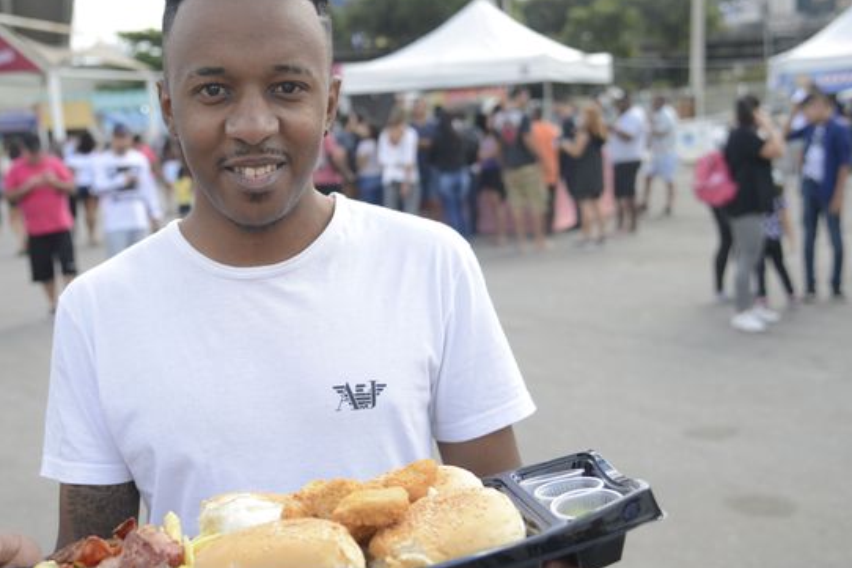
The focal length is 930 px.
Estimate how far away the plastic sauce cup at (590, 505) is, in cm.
128.0
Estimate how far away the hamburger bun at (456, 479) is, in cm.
136.7
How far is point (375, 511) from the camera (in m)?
1.274
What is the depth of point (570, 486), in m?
1.346
